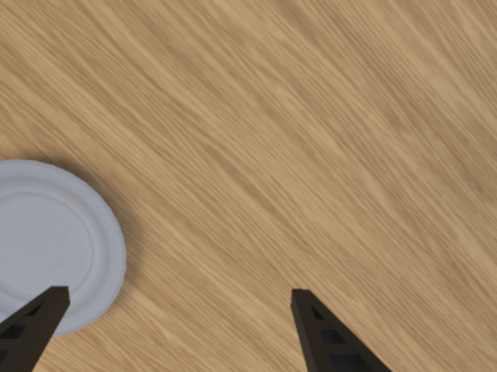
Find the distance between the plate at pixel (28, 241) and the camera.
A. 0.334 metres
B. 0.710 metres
A.
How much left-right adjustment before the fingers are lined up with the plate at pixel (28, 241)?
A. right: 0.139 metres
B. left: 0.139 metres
B.
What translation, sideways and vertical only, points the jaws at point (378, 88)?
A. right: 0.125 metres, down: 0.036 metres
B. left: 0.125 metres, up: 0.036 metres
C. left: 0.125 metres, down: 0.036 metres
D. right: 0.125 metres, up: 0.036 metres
D.
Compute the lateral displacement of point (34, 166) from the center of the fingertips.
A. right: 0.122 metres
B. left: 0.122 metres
B.
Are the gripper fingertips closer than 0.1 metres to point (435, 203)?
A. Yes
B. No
B.
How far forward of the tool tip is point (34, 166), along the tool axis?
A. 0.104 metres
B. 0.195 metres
B.
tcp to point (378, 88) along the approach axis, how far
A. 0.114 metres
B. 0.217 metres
B.
